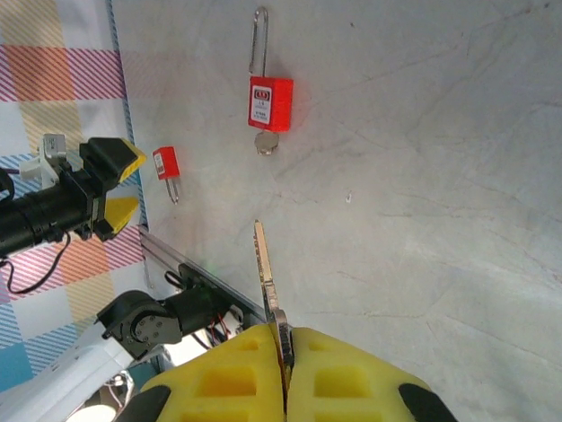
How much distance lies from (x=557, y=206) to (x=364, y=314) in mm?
169

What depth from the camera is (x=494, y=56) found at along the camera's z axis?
19.0cm

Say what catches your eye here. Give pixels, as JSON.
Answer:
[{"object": "key", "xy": [267, 267]}]

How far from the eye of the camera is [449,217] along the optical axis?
0.750 feet

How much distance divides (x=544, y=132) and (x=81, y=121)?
2.319 ft

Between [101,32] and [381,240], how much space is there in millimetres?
656

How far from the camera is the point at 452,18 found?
0.660 feet

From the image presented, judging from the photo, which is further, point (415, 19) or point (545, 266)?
point (415, 19)

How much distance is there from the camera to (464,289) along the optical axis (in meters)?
0.23

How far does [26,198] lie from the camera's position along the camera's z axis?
0.38 m

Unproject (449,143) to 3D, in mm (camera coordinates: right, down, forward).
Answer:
(104, -42, 218)

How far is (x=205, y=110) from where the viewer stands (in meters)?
0.44

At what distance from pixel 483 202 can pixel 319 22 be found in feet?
0.59

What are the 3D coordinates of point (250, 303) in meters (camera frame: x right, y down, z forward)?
(-0.039, 0.121, 0.456)

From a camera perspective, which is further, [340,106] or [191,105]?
[191,105]

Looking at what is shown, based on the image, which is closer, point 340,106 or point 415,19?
point 415,19

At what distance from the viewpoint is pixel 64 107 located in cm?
63.2

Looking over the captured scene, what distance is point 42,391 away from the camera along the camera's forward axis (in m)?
0.39
